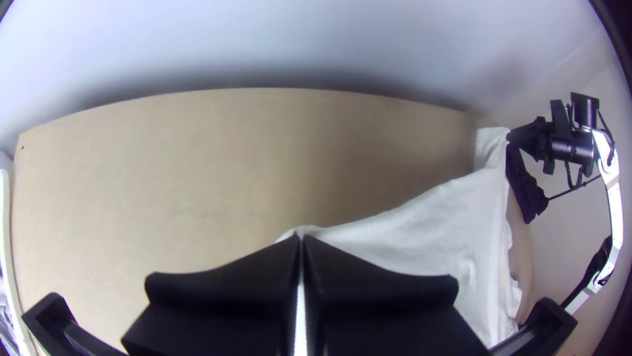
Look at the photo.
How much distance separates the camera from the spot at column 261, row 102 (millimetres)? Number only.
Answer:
253
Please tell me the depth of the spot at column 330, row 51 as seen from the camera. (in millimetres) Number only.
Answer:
344
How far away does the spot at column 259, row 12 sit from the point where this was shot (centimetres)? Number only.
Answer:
24.4
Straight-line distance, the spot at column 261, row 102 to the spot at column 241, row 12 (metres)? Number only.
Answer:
0.140
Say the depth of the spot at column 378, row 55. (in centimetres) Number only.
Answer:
36.5
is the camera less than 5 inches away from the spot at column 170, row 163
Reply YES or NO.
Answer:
NO.
